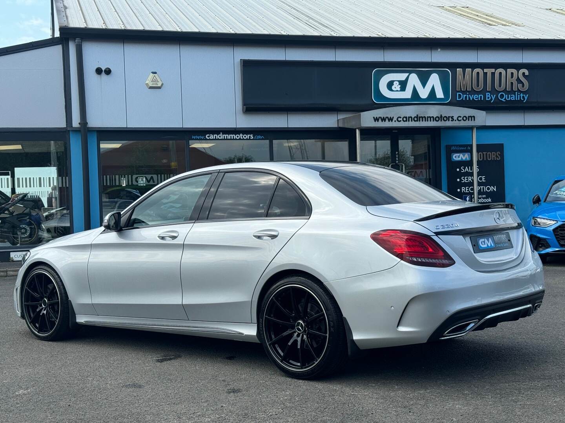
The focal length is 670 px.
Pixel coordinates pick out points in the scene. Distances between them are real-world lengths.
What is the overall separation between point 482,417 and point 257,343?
2.67 metres

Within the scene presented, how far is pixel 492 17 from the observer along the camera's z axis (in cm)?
2020

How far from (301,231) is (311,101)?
11.4 metres

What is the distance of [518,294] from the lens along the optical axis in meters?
4.49

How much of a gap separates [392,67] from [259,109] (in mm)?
3462

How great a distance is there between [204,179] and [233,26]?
1150cm

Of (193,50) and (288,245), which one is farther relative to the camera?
(193,50)

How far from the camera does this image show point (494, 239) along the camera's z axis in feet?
14.9

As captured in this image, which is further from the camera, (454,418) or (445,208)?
(445,208)

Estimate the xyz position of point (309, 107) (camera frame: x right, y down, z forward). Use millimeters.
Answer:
(641, -2440, 15641)

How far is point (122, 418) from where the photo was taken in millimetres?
3889

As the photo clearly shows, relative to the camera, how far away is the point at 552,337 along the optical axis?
570 centimetres

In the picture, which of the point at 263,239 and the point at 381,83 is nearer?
the point at 263,239

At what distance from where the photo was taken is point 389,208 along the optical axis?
4.59 m

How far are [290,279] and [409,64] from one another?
12.7m

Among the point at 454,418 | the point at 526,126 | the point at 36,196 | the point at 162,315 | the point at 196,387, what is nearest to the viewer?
the point at 454,418

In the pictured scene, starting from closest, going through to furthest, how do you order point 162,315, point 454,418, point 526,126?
point 454,418 < point 162,315 < point 526,126

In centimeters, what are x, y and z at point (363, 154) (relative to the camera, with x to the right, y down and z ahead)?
(200, -140, 1633)

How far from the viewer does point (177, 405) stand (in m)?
4.10

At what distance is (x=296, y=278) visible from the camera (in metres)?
4.53

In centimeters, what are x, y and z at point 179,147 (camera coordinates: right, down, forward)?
(-235, -146, 1521)

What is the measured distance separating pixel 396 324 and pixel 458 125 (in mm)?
11610

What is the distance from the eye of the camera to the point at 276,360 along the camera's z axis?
15.3ft
